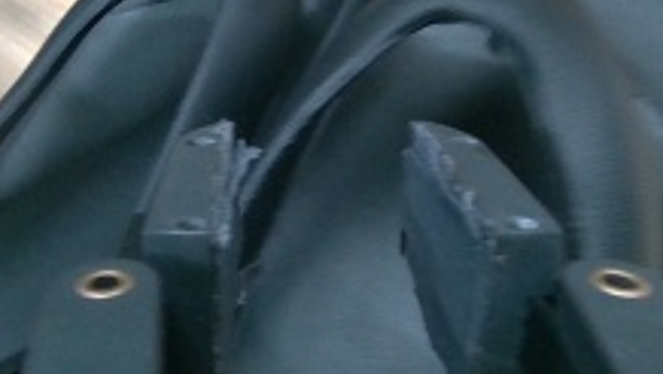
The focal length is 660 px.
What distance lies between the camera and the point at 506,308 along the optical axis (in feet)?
0.261

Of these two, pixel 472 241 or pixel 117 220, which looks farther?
pixel 117 220

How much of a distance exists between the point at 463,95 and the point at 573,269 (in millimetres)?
121

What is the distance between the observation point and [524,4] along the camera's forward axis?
5.54 inches

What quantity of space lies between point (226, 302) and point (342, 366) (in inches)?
4.02

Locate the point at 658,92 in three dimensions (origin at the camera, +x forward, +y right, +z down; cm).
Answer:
(17.8, 8.4, -2.5)

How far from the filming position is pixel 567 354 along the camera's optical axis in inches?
2.78

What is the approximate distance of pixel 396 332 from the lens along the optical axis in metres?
0.176

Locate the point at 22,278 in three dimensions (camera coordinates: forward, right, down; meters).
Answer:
(0.201, -0.097, 0.029)

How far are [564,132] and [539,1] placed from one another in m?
0.038

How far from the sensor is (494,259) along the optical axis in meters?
0.077

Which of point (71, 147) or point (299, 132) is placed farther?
point (71, 147)

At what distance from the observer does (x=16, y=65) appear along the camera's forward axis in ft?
0.887

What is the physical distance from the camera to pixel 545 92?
124 millimetres

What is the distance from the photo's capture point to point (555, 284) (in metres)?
0.077

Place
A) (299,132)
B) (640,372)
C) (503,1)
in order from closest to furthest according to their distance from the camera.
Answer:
(640,372)
(503,1)
(299,132)

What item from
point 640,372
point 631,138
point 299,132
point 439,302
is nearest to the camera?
point 640,372

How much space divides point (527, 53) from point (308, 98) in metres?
0.062

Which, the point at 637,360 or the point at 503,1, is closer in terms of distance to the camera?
the point at 637,360

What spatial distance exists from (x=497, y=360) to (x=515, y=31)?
7.8 centimetres

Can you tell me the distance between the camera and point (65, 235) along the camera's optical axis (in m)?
0.202

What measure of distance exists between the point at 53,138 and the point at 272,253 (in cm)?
8.3

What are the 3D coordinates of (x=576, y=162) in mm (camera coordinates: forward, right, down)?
(114, 40, -4)
